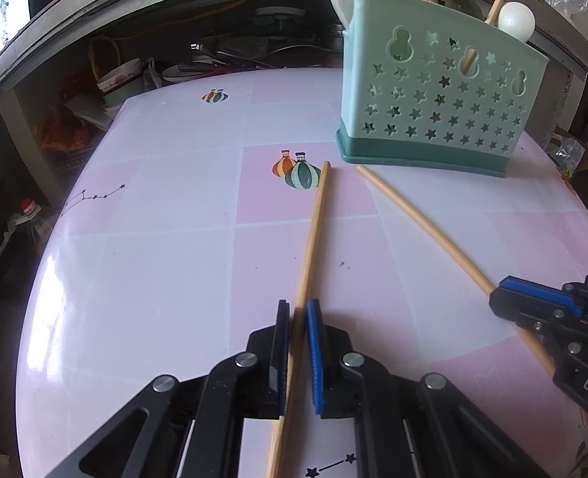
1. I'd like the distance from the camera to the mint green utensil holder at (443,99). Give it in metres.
0.161 metres.
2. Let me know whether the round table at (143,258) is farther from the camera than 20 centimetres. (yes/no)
No.
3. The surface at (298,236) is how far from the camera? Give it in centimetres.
16.3 centimetres.
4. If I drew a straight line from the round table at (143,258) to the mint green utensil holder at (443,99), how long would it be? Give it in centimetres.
24.8 centimetres.
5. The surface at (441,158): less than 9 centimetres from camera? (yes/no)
No.
